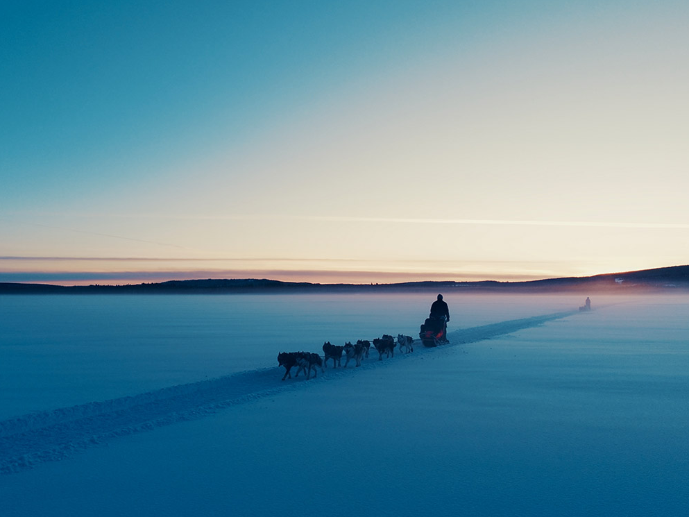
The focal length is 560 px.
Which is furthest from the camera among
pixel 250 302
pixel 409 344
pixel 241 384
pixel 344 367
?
pixel 250 302

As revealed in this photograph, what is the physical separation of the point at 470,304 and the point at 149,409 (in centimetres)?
4319

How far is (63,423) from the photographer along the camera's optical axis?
677cm

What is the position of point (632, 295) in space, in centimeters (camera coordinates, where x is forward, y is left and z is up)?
(7827, -4084, -533)

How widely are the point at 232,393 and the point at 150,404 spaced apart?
1217 millimetres

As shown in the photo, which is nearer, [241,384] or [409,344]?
[241,384]

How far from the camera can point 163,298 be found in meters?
71.7

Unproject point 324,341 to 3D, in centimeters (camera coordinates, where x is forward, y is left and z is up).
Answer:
(1571, 56, -232)

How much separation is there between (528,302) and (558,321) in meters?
26.6

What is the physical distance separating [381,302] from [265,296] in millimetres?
32104

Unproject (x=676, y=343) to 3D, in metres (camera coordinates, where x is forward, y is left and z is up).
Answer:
(15.64, -9.42, -2.41)

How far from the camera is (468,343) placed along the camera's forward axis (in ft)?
51.5

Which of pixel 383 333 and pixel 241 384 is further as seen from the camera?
pixel 383 333

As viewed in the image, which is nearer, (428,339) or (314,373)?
(314,373)

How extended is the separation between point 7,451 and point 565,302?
54871 millimetres

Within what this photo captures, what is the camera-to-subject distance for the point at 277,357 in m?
12.6

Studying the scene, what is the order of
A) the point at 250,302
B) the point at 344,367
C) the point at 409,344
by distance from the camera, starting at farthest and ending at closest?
the point at 250,302 → the point at 409,344 → the point at 344,367

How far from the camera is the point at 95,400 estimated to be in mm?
7879

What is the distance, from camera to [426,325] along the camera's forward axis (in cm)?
1543

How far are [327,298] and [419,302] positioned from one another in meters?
21.2

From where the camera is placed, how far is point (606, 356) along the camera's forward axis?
1281 cm

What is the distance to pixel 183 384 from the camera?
29.4ft

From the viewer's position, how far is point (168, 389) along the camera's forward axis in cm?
854
